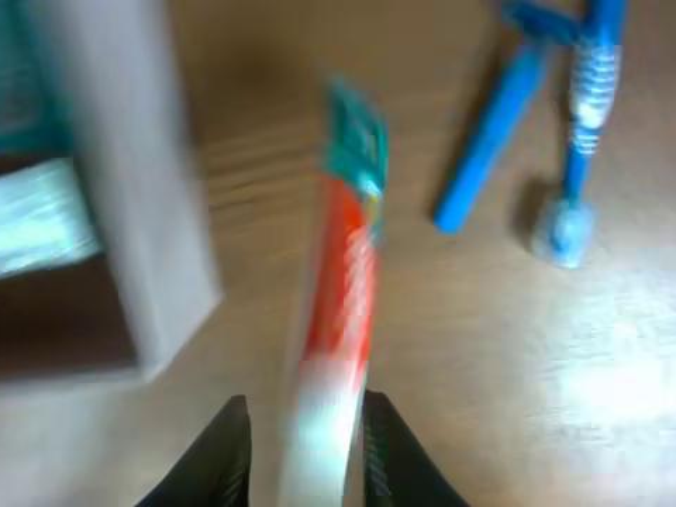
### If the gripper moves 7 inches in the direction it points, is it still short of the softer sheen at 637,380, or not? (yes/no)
no

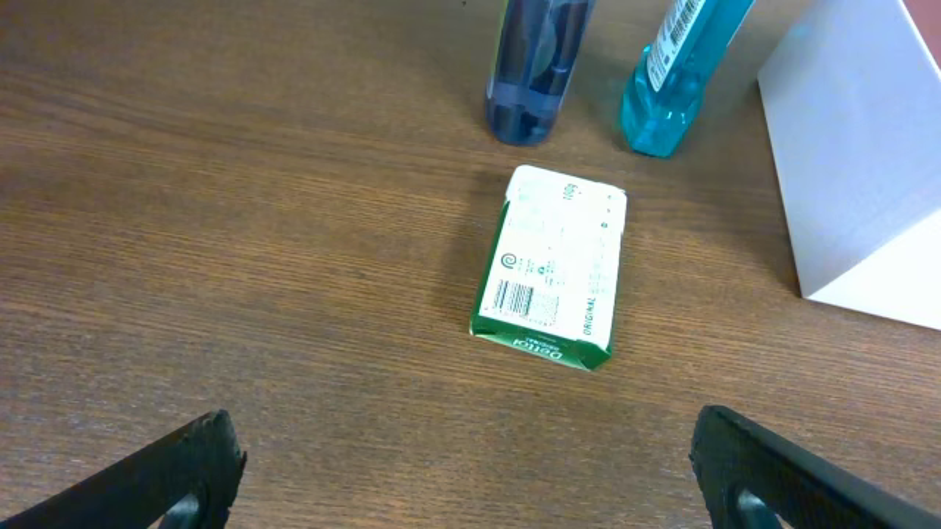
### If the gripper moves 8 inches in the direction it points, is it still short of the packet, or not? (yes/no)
no

